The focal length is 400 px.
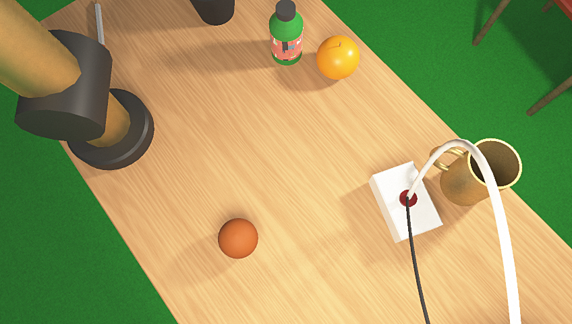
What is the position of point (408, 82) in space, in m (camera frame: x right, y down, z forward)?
(0.522, -0.338, 1.717)

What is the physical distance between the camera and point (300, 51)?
67.2 centimetres

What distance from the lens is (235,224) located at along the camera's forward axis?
1.810ft

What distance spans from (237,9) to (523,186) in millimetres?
1364

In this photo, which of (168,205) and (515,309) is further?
(168,205)

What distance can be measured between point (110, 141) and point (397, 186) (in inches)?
16.81

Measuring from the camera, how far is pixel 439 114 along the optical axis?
5.473 feet

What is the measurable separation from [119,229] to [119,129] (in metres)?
0.150

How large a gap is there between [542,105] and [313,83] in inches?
51.42

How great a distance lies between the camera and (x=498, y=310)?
560mm

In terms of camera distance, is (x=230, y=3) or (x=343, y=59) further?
(x=230, y=3)

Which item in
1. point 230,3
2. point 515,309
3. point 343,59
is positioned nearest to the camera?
point 515,309

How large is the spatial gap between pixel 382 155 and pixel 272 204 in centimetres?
18.9

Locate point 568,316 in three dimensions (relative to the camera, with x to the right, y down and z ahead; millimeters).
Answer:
(391, 213, 556)

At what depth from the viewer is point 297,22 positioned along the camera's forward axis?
1.994 ft

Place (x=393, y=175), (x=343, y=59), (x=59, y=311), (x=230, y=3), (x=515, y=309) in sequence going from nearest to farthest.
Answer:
(x=515, y=309) → (x=393, y=175) → (x=343, y=59) → (x=230, y=3) → (x=59, y=311)

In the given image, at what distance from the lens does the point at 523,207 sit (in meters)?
0.604

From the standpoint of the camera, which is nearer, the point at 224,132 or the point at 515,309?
the point at 515,309

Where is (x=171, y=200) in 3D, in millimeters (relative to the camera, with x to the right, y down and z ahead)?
(-176, 58, 618)

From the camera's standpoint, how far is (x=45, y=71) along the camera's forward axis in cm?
43.3

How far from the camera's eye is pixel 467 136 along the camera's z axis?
1636 millimetres

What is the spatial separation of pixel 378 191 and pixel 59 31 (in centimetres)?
46.4

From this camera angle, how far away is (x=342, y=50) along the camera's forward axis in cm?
62.2
